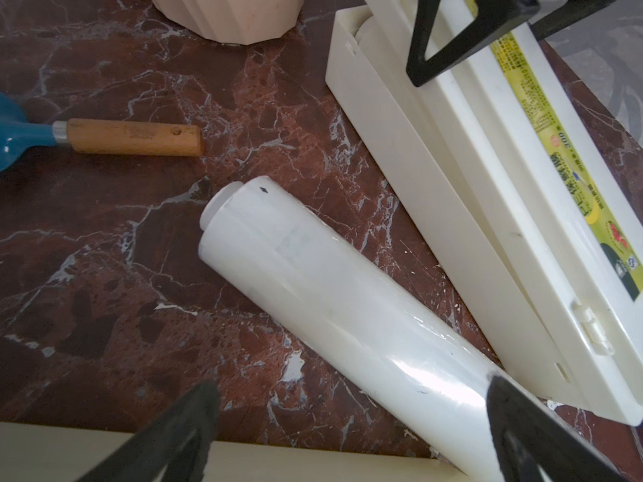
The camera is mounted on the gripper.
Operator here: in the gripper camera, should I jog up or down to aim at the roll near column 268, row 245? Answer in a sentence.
The gripper, to aim squarely at the roll, must move in the image up.
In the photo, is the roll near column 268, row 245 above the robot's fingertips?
Yes.
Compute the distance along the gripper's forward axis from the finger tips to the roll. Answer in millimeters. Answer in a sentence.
Projected onto the approach axis, the distance from the fingertips to the roll comes to 76 mm.
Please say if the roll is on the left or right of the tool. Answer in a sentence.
Horizontally, the roll is offset from the gripper to the left.
